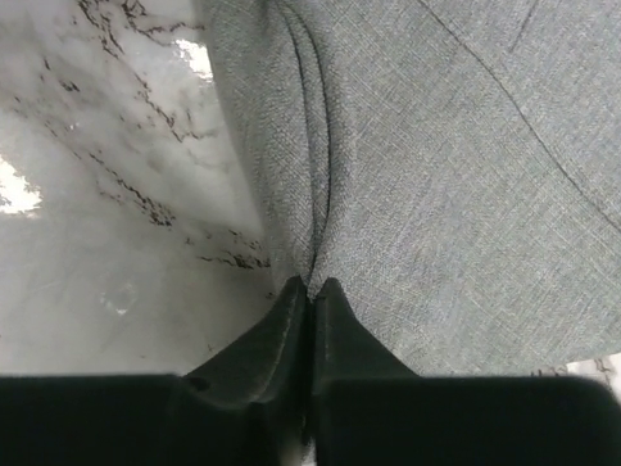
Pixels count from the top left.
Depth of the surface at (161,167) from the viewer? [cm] 15.8 cm
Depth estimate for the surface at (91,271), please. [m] 0.159 m
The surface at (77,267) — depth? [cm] 15.8 cm
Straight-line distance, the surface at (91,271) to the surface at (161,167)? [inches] 1.5 in
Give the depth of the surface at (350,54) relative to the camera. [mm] 164 mm
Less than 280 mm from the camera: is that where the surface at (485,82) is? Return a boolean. true
